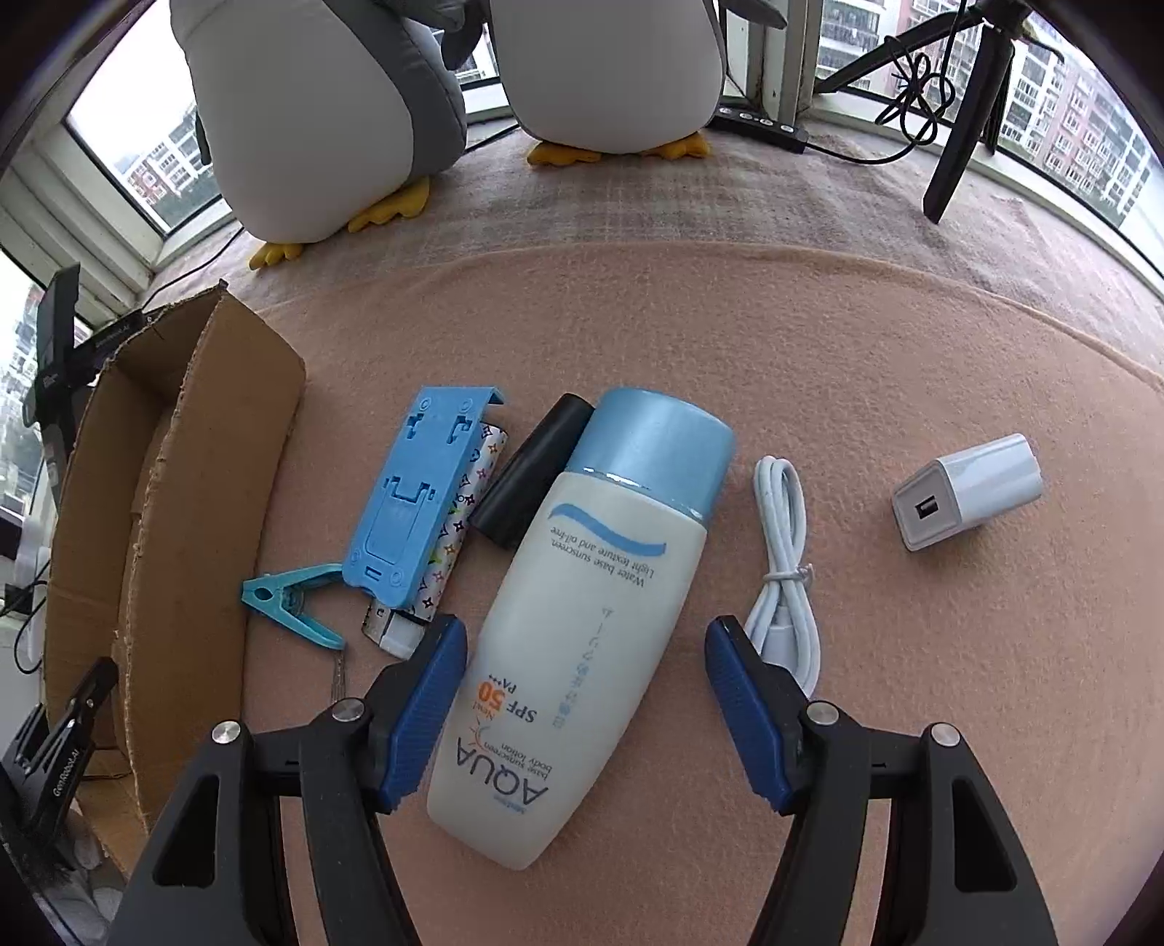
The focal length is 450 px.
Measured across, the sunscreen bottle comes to 46 millimetres.
